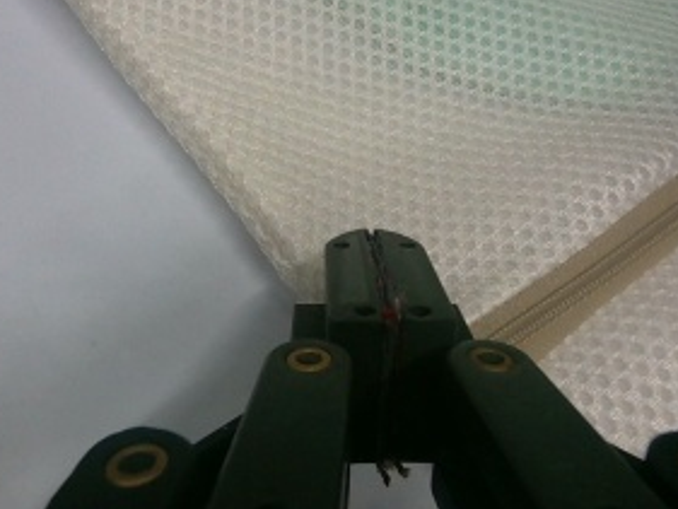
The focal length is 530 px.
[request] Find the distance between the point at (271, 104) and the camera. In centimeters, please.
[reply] 12.9 centimeters
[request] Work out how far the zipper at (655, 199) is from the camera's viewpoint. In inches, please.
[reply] 4.8 inches
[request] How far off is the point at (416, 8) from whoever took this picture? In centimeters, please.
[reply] 15.2 centimeters
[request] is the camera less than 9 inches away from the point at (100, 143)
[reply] yes
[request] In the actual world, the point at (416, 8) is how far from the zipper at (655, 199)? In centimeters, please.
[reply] 8.3 centimeters
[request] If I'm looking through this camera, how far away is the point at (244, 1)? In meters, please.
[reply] 0.146 meters
